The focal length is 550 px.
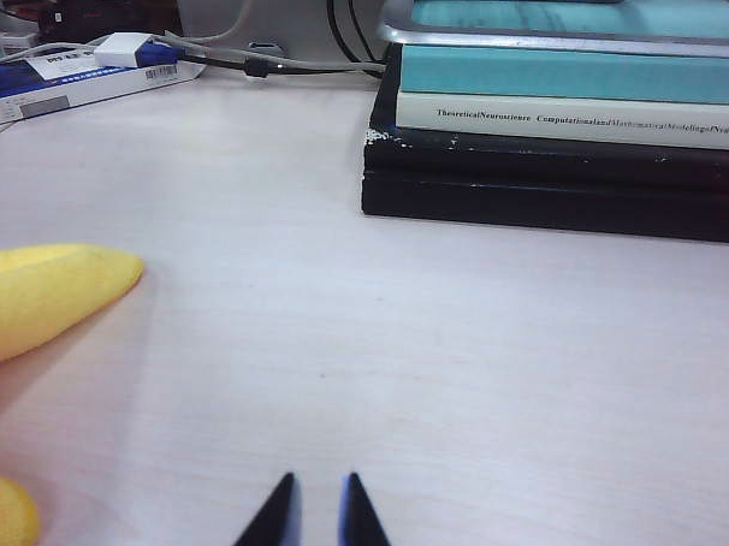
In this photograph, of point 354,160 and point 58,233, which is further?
point 354,160

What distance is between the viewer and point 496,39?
343 millimetres

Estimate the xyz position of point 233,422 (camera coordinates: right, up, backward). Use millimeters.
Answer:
(-56, -65, -239)

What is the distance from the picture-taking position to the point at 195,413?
24.3 cm

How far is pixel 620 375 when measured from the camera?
26.0 centimetres

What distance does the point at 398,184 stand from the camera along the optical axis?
0.355 m

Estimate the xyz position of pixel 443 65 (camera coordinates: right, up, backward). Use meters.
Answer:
(0.050, 0.132, -0.345)

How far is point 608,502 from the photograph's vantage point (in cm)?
21.1

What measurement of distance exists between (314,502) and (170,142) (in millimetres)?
342

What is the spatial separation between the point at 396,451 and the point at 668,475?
0.109m

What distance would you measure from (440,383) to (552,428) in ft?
0.170

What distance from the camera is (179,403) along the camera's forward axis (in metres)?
0.247

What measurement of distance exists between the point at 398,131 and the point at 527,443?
21.4 centimetres

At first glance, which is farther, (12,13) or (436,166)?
(12,13)

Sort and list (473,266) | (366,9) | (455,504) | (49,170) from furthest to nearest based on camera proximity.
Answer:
(366,9)
(49,170)
(473,266)
(455,504)

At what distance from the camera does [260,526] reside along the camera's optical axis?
8.1 centimetres

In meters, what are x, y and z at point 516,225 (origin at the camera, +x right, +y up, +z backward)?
(0.101, 0.031, -0.360)

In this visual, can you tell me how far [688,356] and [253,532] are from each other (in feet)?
0.849

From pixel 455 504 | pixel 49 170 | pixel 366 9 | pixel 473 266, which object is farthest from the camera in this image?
pixel 366 9

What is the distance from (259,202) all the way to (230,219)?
2.7cm

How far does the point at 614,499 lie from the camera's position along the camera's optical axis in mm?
211

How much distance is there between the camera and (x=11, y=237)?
0.347 metres

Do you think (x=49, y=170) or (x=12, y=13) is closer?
(x=49, y=170)
